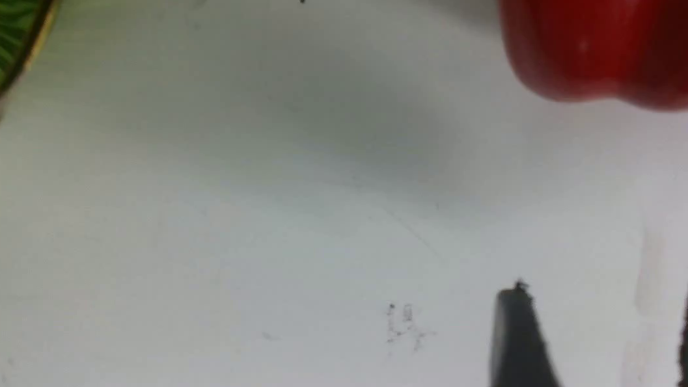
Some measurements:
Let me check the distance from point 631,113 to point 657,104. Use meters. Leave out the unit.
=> 0.033
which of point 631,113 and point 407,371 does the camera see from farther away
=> point 407,371
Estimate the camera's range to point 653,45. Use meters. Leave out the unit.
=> 0.105
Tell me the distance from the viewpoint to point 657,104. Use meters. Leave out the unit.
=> 0.113
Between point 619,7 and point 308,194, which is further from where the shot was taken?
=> point 308,194
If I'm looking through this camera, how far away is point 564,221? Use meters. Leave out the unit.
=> 0.153
